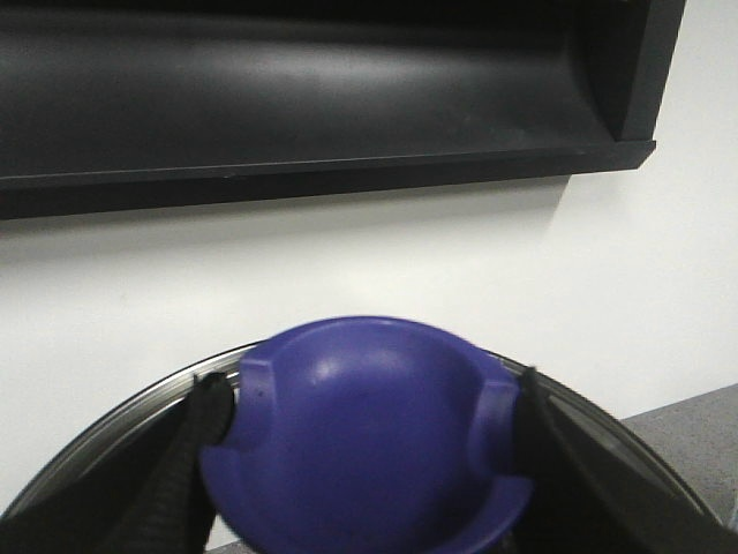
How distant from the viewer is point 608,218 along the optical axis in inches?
21.08

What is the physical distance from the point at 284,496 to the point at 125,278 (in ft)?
1.022

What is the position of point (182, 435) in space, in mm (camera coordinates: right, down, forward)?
(-26, 26, 79)

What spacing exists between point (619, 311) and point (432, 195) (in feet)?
0.867

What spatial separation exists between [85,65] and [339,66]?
0.469ft

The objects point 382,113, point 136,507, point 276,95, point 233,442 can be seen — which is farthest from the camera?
point 382,113

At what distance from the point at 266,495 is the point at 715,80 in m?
0.591

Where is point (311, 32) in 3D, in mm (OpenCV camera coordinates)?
(-36, -135, 350)

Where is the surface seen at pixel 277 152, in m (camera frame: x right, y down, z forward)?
(-0.053, -0.057, 0.326)

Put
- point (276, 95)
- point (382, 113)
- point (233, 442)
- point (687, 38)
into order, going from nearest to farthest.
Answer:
point (233, 442), point (276, 95), point (382, 113), point (687, 38)

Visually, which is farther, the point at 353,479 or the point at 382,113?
the point at 382,113

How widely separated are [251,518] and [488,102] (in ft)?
1.199

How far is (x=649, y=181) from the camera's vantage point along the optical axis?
21.34 inches

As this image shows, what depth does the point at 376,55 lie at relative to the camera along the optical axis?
0.368 meters

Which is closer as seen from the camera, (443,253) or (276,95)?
(276,95)

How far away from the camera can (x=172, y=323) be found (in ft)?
1.278

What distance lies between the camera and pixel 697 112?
536mm

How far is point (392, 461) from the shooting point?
0.330 feet

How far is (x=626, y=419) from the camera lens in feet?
2.089

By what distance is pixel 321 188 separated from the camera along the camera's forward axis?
339mm

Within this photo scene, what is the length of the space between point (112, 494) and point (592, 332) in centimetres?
57.0

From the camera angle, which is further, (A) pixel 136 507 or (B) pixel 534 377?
(B) pixel 534 377

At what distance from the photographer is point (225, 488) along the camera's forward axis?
7.9cm
